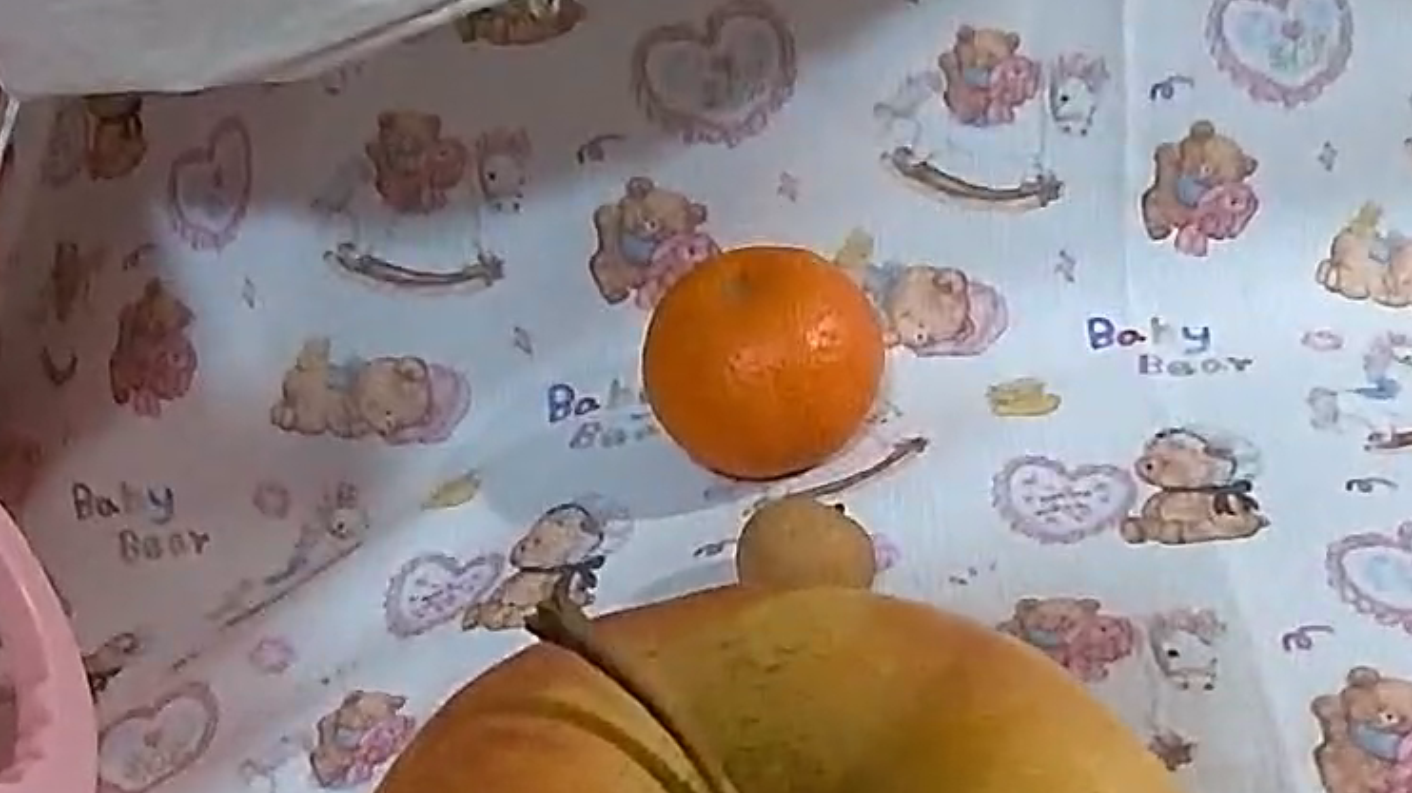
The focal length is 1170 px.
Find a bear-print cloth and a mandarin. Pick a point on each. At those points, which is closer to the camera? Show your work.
Bear-print cloth: pixel (1327, 164), depth ≈ 25.0 cm
Mandarin: pixel (765, 352), depth ≈ 22.4 cm
Comparison: 22.4 < 25.0
Closer: mandarin
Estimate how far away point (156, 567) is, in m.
0.279
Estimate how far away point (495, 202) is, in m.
0.252
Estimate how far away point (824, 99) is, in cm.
24.3
